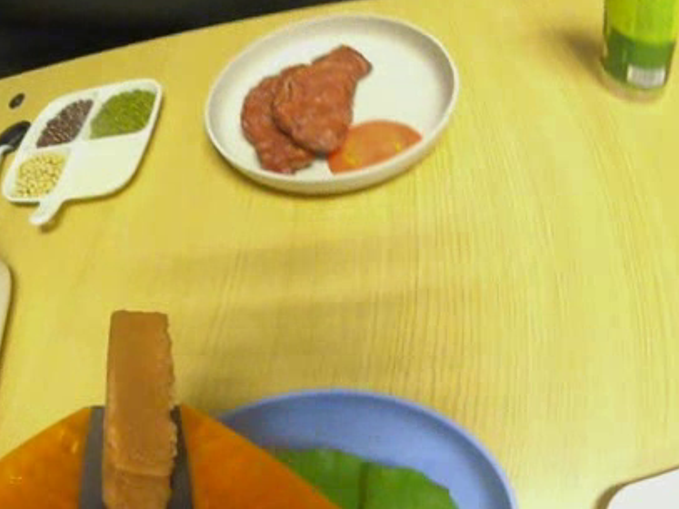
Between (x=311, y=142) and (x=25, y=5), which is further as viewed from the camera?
(x=25, y=5)

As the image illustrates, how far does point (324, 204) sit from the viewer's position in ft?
1.209

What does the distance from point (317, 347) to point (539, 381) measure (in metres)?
0.128

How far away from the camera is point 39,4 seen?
20.78 inches

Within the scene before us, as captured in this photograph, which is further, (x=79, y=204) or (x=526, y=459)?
(x=79, y=204)

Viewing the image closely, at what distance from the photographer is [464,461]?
0.791 feet

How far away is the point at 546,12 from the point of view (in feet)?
1.520

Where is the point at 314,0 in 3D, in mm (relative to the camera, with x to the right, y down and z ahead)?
(-9, -320, 555)

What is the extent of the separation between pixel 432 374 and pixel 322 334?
6.9 cm

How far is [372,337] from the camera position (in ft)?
1.003

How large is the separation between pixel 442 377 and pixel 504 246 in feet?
0.323

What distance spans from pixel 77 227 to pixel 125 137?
0.102 meters

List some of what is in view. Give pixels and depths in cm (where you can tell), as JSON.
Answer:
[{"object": "green leafy greens", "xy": [379, 491], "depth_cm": 23.6}, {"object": "pale wooden counter", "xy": [613, 249]}]

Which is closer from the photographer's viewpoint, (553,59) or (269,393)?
(269,393)

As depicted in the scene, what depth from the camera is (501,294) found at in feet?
1.011

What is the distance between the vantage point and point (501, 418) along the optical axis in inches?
10.50

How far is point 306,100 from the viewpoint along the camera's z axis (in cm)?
39.6

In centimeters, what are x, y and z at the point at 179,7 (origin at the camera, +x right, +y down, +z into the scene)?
(-16.7, -32.8, 55.3)
